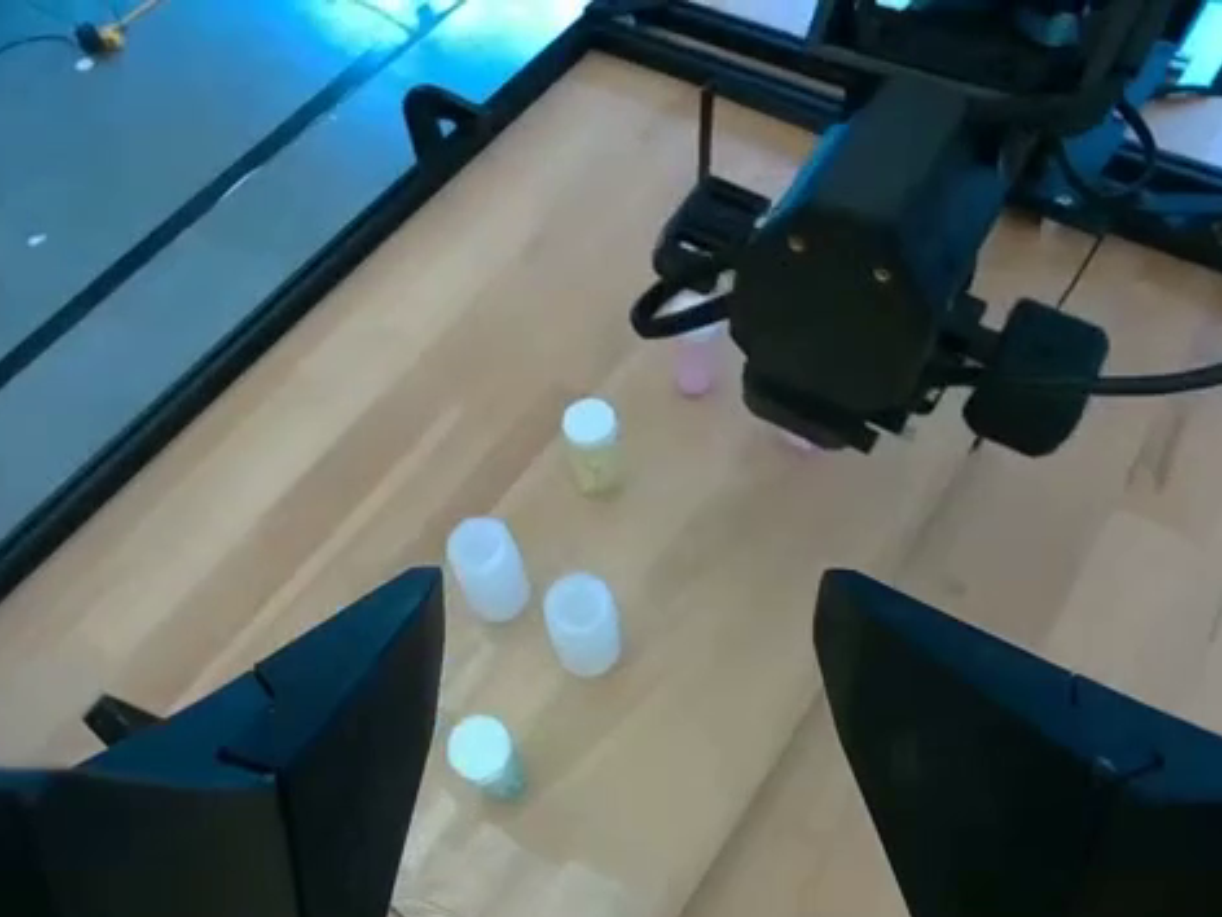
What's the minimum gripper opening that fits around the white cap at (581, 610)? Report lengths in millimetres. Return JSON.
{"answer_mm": 33}
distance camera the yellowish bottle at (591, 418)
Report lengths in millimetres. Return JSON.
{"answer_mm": 426}
